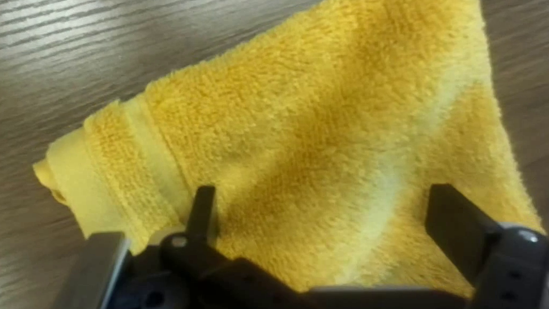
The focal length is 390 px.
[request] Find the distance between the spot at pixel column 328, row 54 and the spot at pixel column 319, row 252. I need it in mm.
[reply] That's roughly 76 mm.
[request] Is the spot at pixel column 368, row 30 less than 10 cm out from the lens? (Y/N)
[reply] N.
